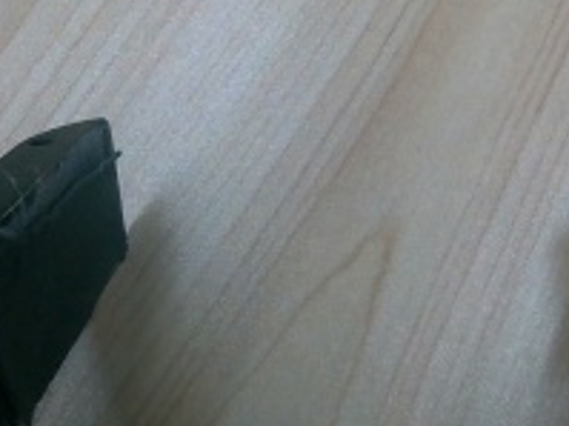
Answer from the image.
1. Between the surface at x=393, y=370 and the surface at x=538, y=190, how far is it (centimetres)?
3.9 centimetres.
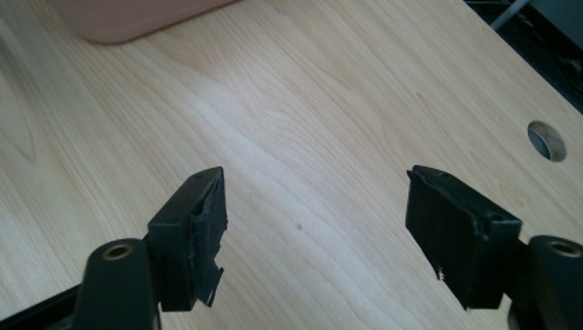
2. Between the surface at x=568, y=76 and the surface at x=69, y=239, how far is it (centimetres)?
219.5 centimetres.
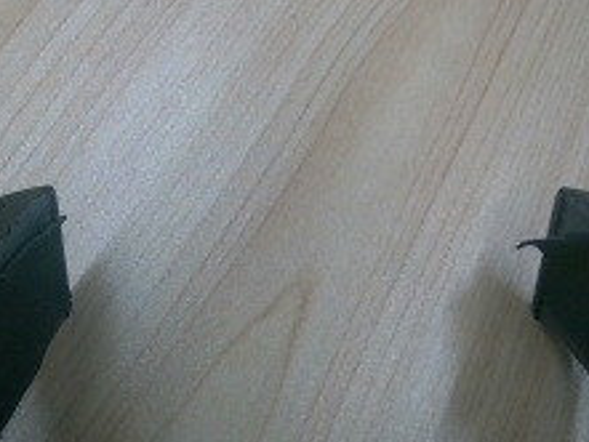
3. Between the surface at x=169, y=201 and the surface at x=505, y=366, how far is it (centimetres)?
6.6 centimetres.
